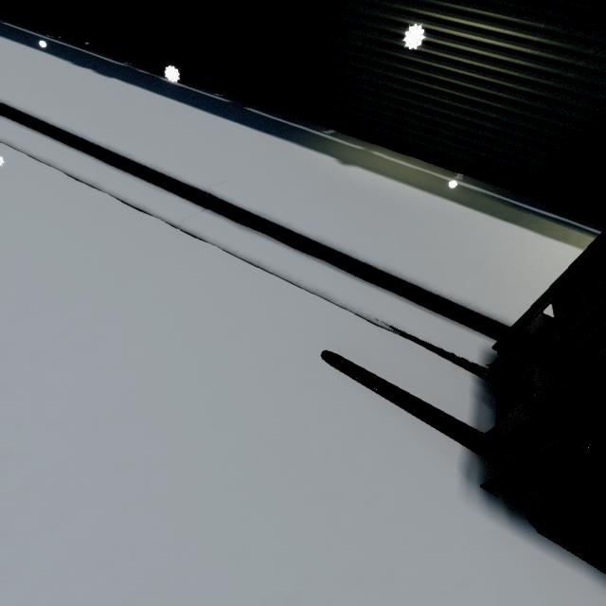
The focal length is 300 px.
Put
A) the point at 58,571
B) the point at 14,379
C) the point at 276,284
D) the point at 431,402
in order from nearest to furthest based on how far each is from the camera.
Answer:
the point at 58,571, the point at 14,379, the point at 431,402, the point at 276,284

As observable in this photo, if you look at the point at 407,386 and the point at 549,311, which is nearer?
the point at 407,386

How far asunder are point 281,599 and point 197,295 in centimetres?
176

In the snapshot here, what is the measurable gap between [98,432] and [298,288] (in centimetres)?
163

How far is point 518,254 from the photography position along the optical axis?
3344mm

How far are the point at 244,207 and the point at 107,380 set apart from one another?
186 centimetres

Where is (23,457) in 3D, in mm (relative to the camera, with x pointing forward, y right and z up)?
(1302, -1202, -665)

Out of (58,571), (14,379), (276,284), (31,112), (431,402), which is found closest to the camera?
(58,571)

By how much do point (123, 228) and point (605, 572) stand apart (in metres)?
3.77

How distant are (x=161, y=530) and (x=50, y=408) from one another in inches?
32.0

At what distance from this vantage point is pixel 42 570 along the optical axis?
1066 mm

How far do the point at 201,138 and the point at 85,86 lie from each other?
2.54 metres

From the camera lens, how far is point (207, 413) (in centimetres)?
161

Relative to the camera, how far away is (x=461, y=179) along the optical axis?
5.27 metres

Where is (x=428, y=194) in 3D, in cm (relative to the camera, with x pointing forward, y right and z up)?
(425, 176, 152)

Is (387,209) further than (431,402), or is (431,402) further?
(387,209)

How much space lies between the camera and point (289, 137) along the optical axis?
4.96 m

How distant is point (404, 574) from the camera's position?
128cm

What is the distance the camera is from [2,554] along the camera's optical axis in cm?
108

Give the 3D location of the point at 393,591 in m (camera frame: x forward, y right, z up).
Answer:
(1.23, 0.37, -1.17)

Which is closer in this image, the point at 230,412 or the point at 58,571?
the point at 58,571

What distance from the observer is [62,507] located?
47.6 inches

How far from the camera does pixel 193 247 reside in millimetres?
2680
